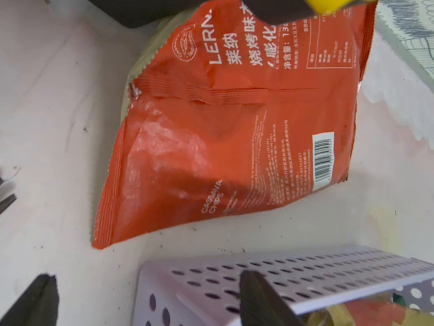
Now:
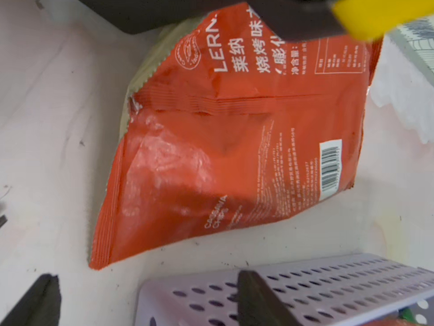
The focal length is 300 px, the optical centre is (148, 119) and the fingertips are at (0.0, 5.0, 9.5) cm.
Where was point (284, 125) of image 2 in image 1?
[277, 117]
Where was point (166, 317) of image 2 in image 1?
[165, 292]
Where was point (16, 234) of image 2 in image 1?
[25, 212]
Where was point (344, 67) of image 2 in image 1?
[334, 62]
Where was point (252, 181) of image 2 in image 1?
[246, 168]
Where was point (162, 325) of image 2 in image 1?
[161, 300]
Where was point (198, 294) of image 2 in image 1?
[195, 273]
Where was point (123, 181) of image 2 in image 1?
[124, 164]
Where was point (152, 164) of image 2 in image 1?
[151, 148]
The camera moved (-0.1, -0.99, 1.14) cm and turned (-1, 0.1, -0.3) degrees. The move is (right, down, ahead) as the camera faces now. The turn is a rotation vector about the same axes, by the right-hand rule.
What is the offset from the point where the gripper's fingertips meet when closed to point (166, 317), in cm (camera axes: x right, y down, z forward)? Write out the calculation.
Same point in image 1: (165, 292)
Lens distortion: small
With the camera's turn undone = (165, 292) rotated by (1, -0.1, 0.3) degrees = (163, 285)
Shift in y = 285 − 317 = -32 px
Pixels from centre = 285 − 119 = 166 px
Depth = (focal length × move down − pixels from centre × move ahead) ÷ shift = (300 × (-0.99) − 166 × 1.14) ÷ (-32) = (-297 − 189.24) ÷ (-32) = -486.24 ÷ (-32) = 15.2 cm
Right of the camera ≈ 0.9 cm
Down from the camera ≈ 9.4 cm
Offset = (right, down, depth) − fingertips = (0.9, 9.4, 15.2) − (0.0, 5.0, 9.5) = (0.9, 4.4, 5.7) cm
Is that point where the fingertips would close? no
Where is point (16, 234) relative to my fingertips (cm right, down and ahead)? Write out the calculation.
Same point in image 1: (25, 212)
Lens distortion: small
With the camera's turn undone = (25, 212) rotated by (1, -0.1, 0.3) degrees = (25, 206)
Shift in y = 206 − 234 = -28 px
Pixels from centre = 206 − 119 = 87 px
Depth = (focal length × move down − pixels from centre × move ahead) ÷ shift = (300 × (-0.99) − 87 × 1.14) ÷ (-28) = (-297 − 99.18) ÷ (-28) = -396.18 ÷ (-28) = 14.1 cm
Right of the camera ≈ -6.2 cm
Down from the camera ≈ 5.1 cm
Offset = (right, down, depth) − fingertips = (-6.2, 5.1, 14.1) − (0.0, 5.0, 9.5) = (-6.2, 0.1, 4.6) cm
Is that point where the fingertips would close? no
